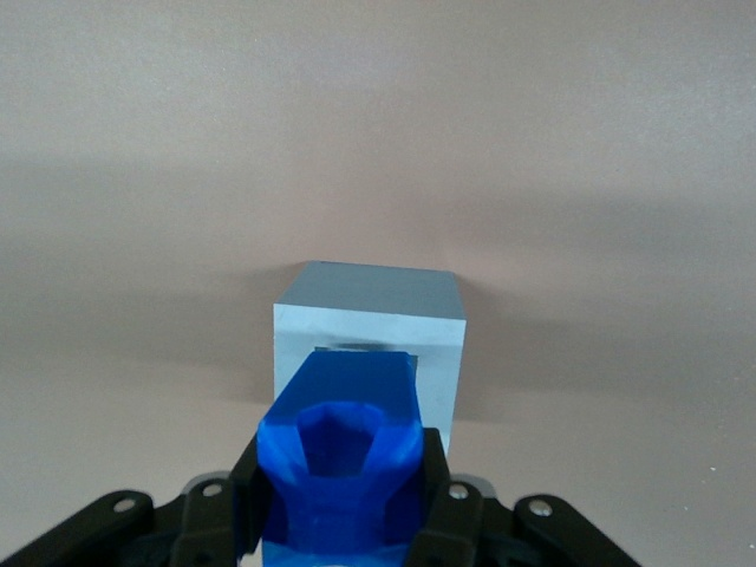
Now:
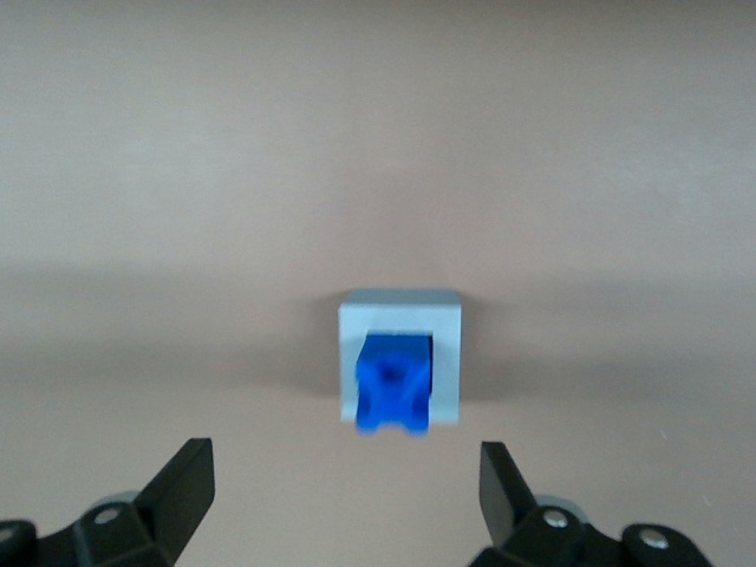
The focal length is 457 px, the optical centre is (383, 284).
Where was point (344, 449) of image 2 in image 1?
hidden
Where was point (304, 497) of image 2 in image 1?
hidden
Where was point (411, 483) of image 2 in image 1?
hidden
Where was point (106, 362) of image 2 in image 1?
out of view
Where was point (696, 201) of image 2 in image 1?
out of view
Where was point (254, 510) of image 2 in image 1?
hidden
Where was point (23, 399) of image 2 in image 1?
out of view
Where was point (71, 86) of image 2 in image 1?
out of view
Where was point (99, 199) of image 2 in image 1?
out of view
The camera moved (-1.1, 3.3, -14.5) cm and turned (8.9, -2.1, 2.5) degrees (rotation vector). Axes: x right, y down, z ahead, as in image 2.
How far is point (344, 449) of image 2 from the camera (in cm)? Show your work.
Match in image 1: hidden, so can't triangulate
Depth: about 45.1 cm
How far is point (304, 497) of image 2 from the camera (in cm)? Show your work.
Match in image 1: hidden, so can't triangulate
Depth: about 46.0 cm
